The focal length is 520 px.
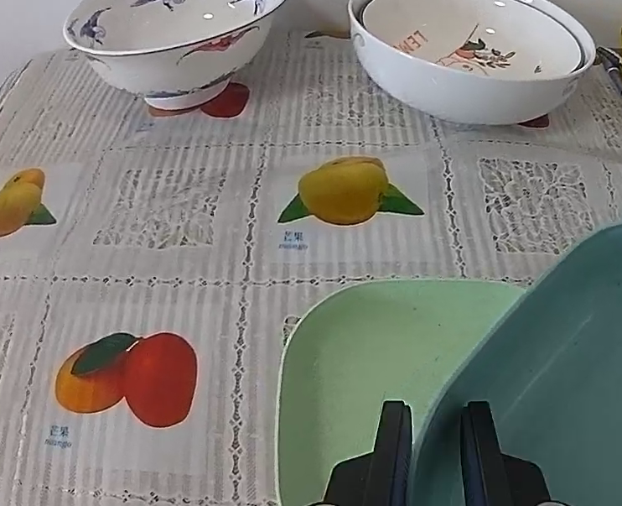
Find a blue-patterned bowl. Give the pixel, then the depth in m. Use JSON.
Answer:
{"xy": [178, 26], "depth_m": 0.429}

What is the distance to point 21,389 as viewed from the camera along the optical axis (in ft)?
0.819

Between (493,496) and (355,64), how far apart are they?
1.362ft

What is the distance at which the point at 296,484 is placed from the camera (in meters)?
0.199

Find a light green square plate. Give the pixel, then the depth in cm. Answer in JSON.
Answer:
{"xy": [357, 374], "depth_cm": 23.8}

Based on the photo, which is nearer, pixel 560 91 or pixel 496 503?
pixel 496 503

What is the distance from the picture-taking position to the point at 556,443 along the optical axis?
0.390 ft

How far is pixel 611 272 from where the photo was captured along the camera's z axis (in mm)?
134

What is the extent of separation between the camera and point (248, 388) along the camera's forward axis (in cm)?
24.9

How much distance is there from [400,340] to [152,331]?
0.134 meters

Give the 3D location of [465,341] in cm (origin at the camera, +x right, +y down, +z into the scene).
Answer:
(7.6, 4.4, 24.4)

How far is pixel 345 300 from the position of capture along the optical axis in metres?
0.242

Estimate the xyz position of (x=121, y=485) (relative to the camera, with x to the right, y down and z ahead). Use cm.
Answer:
(-9.6, 10.6, 21.9)

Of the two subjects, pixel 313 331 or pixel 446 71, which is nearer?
pixel 313 331

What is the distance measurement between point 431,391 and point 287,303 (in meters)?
0.091

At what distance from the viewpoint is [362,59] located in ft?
1.165

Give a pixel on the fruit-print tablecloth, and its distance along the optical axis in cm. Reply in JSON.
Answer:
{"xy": [123, 240], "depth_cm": 31.0}

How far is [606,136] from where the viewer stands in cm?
37.2

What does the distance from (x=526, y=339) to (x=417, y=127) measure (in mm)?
277

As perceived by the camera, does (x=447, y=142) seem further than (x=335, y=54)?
No
